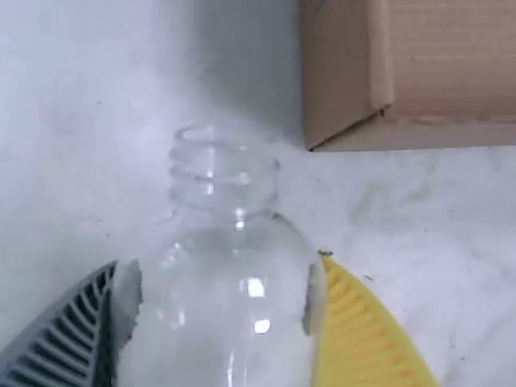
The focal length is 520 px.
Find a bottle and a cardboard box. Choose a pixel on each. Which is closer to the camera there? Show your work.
Bottle: pixel (216, 306), depth ≈ 12.8 cm
Cardboard box: pixel (434, 13), depth ≈ 17.1 cm
Compare the depths: 12.8 < 17.1
Answer: bottle
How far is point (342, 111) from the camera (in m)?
0.12
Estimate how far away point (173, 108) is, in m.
0.16
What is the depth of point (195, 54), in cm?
16.4
